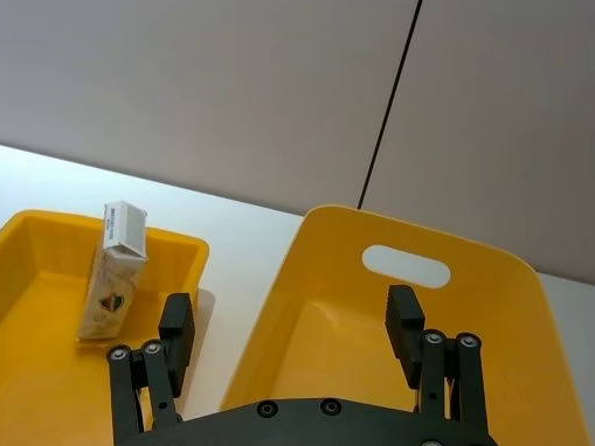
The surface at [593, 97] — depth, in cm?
about 43.9 centimetres
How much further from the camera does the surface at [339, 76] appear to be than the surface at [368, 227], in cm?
about 7.2 centimetres
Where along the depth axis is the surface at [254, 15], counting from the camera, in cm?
about 46.5 centimetres
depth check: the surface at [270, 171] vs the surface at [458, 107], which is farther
the surface at [270, 171]
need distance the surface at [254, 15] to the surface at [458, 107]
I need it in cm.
about 22.7 centimetres
